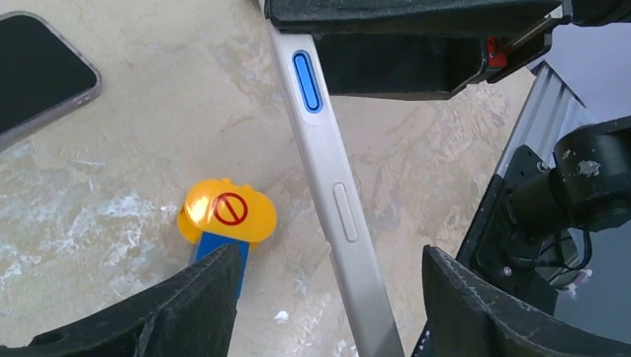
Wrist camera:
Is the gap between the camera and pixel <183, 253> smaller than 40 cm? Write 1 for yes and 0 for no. 1
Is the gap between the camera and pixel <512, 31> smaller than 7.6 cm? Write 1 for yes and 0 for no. 0
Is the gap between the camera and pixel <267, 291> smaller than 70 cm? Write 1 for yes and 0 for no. 1
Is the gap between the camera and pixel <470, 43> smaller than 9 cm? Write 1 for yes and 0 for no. 0
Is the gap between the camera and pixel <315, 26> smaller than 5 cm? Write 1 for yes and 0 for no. 0
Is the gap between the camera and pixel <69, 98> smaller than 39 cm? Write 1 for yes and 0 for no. 1
